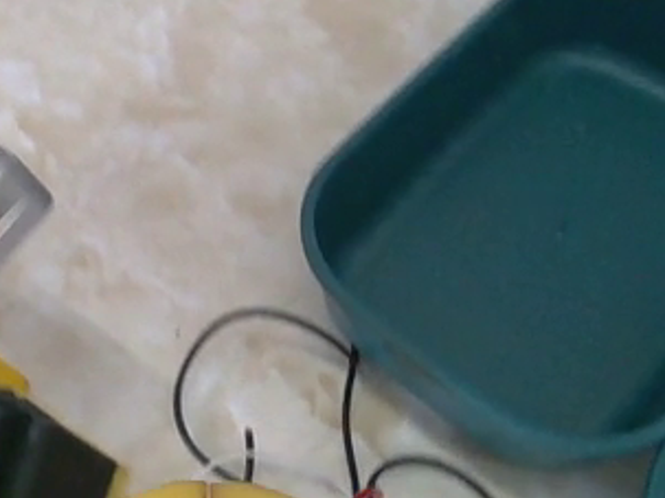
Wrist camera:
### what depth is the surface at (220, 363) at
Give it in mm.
389 mm from the camera.

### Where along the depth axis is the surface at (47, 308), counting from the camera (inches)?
Roughly 15.6 in.

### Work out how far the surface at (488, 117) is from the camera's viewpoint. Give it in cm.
About 45.8 cm.

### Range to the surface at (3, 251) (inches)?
10.1 in from the camera.

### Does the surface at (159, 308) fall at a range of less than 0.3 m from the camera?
no

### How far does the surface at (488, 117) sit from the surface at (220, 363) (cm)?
Around 18.9 cm, point to point.

